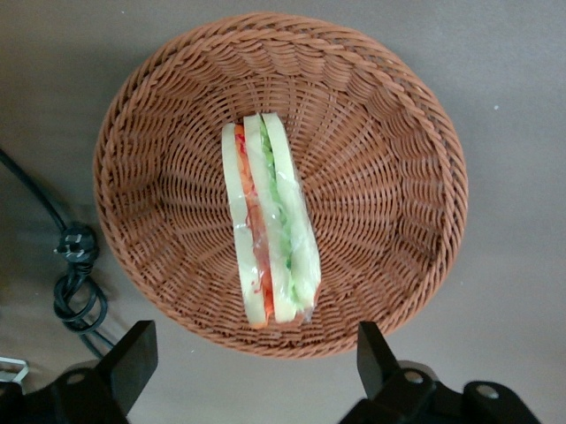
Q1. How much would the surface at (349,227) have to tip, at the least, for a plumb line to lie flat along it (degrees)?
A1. 87°

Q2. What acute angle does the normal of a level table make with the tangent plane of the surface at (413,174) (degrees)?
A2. 26°

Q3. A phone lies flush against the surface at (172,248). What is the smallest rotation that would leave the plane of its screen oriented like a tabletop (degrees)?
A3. 55°

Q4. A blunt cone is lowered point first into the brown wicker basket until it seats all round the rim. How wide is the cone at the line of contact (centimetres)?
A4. 27.1 centimetres

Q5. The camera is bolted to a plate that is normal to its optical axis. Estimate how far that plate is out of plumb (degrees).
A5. 64°

